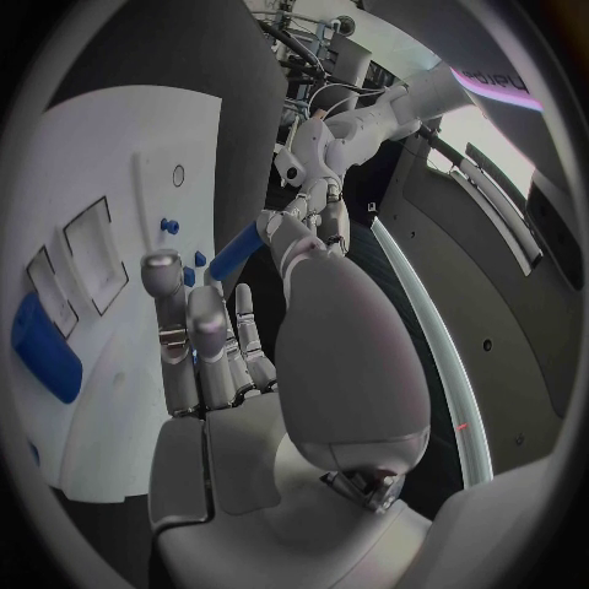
**Question:** Can you tell how far the spot at (155, 325) is from the camera?
**Answer:** The image puts the spot at (155, 325) at a depth of 0.18 m.

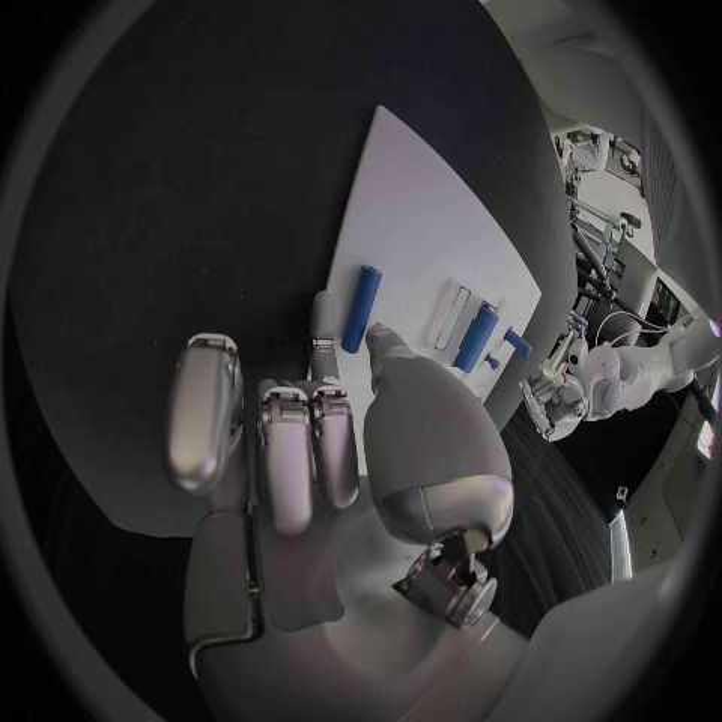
**Question:** Can you tell how far the bar at (360, 309) is from the camera?
**Answer:** The image puts the bar at (360, 309) at a depth of 0.13 m.

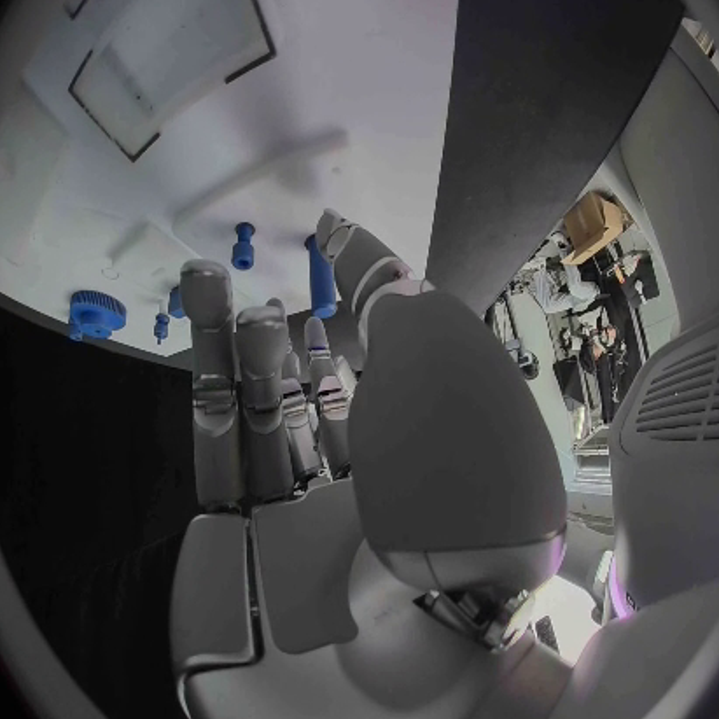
**Question:** Can you tell how far the spot at (252, 133) is from the camera?
**Answer:** The image puts the spot at (252, 133) at a depth of 0.08 m.

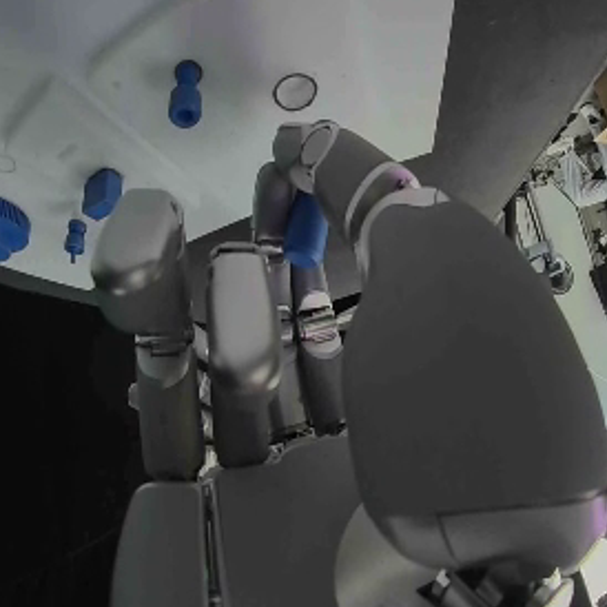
**Question:** Can you tell how far the spot at (579, 127) is from the camera?
**Answer:** The image puts the spot at (579, 127) at a depth of 1.35 m.

